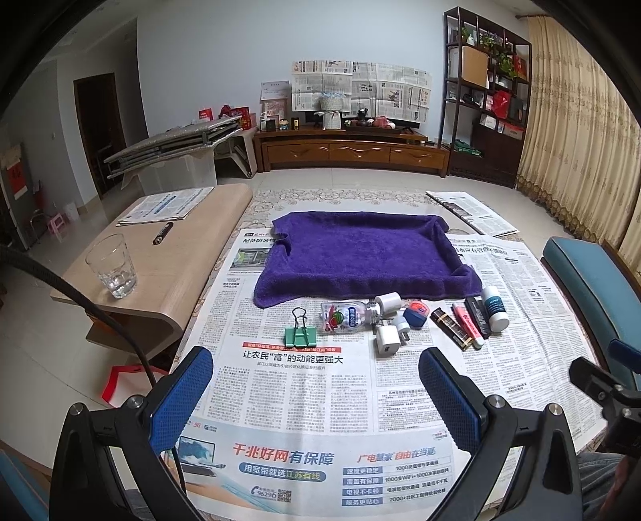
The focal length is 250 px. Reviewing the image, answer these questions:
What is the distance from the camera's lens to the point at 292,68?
5.226ft

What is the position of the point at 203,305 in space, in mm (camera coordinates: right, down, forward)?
(-190, 44, 382)

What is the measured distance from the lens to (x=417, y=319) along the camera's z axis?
33.0 centimetres

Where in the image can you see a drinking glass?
(112,266)

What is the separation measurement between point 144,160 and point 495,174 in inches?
128.99

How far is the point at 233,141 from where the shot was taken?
6.152 feet

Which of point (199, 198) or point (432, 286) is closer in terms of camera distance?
point (432, 286)

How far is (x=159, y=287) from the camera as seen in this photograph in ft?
1.152

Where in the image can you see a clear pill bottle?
[348, 316]

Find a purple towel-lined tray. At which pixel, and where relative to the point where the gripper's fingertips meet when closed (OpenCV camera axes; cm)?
[364, 256], offset (9.1, -7.7, 32.7)

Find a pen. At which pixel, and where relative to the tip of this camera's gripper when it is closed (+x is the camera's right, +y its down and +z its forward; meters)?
[162, 233], offset (-0.338, -0.134, 0.327)

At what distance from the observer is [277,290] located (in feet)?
1.252

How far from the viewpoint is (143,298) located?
1.087 feet

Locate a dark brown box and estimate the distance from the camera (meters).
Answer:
(450, 328), 0.322 meters

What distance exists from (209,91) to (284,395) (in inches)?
113.10

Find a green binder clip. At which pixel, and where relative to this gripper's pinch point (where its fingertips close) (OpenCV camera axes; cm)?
(301, 334), offset (-2.0, 3.9, 19.2)

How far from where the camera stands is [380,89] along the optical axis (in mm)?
1689

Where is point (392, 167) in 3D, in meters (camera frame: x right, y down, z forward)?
(0.725, -1.059, 2.097)

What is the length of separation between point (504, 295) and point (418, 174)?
6.818ft

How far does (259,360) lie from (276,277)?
131mm

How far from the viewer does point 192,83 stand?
177.5 centimetres

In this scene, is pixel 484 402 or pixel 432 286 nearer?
pixel 484 402

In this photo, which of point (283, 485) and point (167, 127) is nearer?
point (283, 485)
